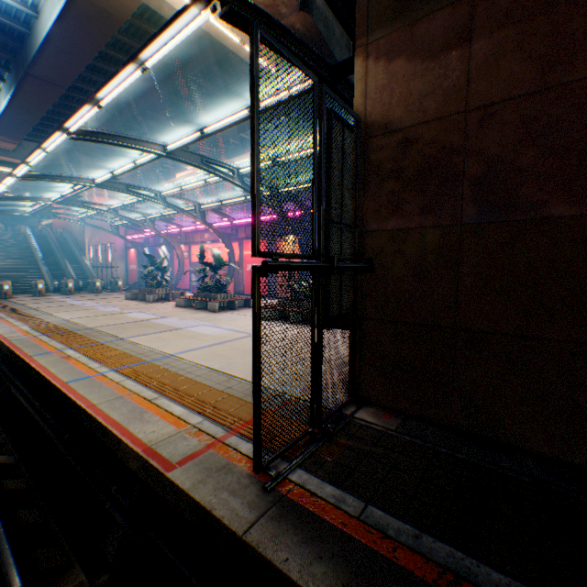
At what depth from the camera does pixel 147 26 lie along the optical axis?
52.0 ft

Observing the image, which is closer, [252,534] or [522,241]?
[252,534]

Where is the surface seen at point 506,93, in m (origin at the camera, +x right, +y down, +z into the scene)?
(2.71, -2.55, 3.73)

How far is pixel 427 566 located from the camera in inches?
94.4

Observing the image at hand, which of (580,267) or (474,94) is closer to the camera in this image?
(580,267)

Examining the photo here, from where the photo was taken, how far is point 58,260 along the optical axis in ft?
108

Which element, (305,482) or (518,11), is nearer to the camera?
(305,482)

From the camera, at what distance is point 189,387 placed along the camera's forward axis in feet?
19.4

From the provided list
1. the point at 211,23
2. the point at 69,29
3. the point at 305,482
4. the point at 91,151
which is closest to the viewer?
the point at 305,482

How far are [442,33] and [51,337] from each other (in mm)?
13130

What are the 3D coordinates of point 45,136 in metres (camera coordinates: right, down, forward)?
(-24.43, -15.49, 28.91)

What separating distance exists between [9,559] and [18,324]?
12.6 m

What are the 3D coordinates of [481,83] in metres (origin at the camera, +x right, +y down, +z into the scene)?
(2.50, -2.78, 3.89)

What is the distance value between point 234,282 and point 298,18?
56.8ft

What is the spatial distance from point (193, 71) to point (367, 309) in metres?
22.9

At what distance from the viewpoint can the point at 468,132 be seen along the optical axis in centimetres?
402

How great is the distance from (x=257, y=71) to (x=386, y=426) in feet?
15.9

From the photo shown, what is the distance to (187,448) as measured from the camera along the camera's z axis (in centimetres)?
396

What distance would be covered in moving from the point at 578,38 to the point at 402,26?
2255 mm

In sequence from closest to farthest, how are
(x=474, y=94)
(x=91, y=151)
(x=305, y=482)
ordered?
(x=305, y=482) < (x=474, y=94) < (x=91, y=151)

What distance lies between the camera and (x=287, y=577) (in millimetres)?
2336

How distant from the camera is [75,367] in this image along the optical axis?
23.5 ft

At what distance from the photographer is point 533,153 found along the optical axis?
3.62m
